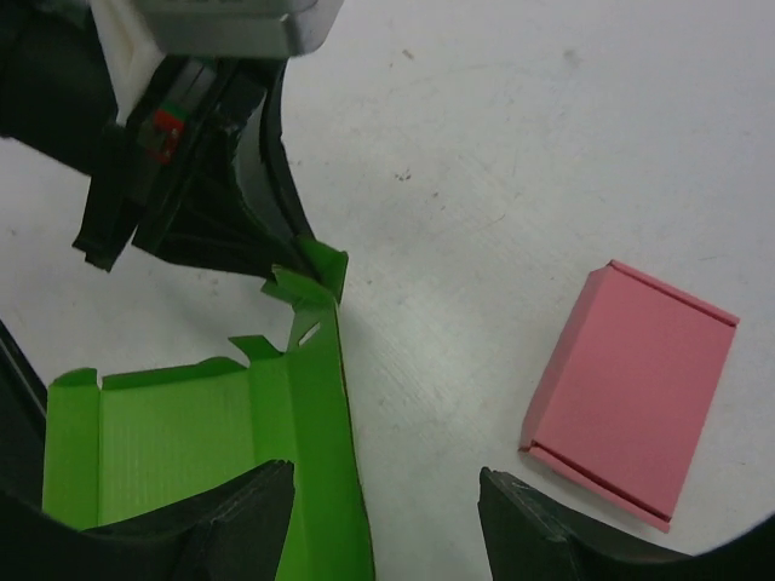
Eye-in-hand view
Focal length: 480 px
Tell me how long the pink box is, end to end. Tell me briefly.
Probably 0.121 m.

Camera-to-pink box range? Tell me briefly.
It's 0.255 m away.

